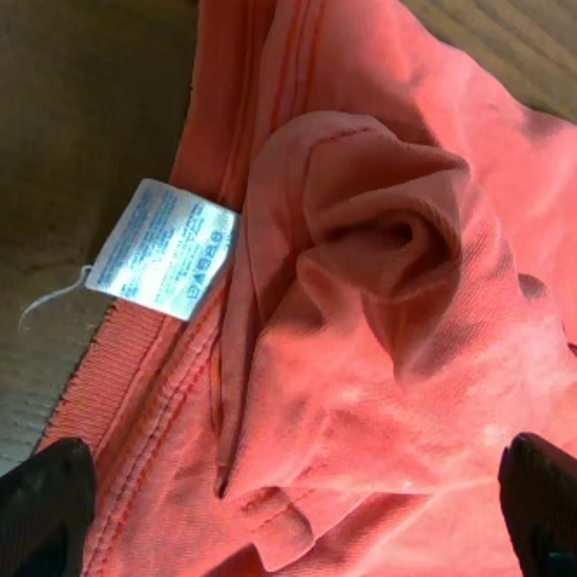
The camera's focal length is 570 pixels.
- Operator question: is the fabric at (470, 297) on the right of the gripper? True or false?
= true
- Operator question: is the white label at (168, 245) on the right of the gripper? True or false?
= false
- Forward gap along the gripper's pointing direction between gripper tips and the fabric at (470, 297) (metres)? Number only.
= 0.048
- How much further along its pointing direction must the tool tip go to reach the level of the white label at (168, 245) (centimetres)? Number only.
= 6.1
